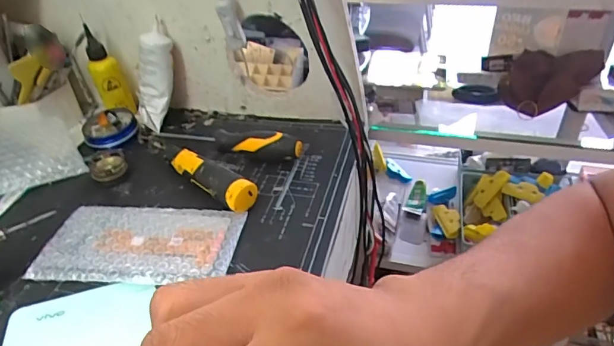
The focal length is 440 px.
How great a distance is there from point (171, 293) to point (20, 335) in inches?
9.53

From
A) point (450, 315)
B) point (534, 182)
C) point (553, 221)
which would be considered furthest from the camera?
point (534, 182)

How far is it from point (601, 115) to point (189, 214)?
0.819m

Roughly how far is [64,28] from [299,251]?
40.7 cm

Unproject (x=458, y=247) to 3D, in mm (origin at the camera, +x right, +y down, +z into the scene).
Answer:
(330, 161, 963)

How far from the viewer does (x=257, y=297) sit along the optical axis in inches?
6.63

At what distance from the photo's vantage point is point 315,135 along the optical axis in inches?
20.33

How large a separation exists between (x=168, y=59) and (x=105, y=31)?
0.093 m

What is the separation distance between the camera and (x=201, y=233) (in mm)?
394

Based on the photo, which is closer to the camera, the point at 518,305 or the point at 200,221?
the point at 518,305

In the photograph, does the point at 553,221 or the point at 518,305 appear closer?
the point at 518,305

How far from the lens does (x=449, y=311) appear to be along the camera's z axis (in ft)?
0.708

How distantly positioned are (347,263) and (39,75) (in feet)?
1.283

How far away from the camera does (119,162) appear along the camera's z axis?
46.8 cm

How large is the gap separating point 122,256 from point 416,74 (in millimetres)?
885

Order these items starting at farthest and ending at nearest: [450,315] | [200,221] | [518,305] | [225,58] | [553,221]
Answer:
[225,58] → [200,221] → [553,221] → [518,305] → [450,315]

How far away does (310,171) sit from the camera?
47.2 centimetres

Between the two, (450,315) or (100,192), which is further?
(100,192)

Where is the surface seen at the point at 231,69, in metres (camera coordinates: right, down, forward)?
(-0.088, -0.122, 0.520)

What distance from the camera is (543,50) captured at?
3.173 ft

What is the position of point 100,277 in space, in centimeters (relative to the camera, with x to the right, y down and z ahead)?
(-17.0, 8.6, 36.3)

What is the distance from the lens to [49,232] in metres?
0.416

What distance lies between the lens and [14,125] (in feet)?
1.597
